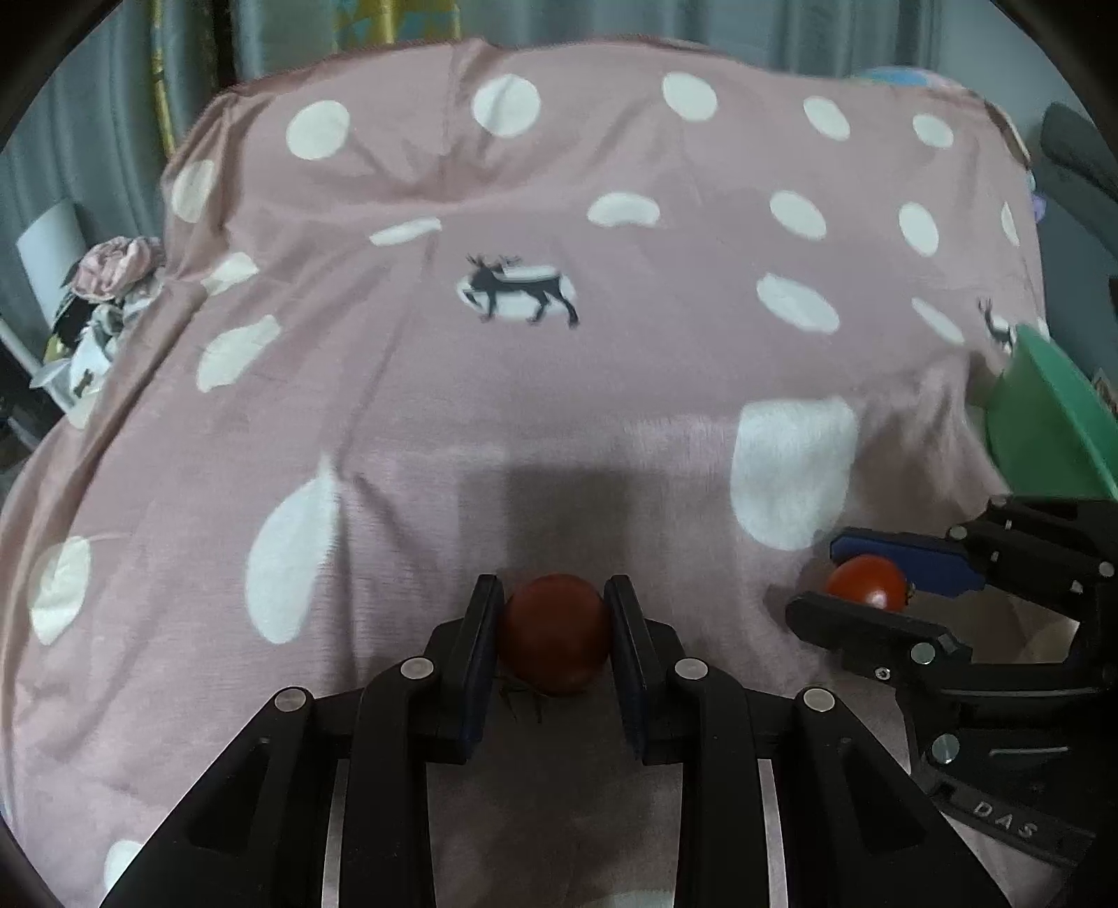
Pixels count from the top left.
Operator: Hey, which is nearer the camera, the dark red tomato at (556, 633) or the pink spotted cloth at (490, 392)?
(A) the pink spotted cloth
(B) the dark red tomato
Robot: B
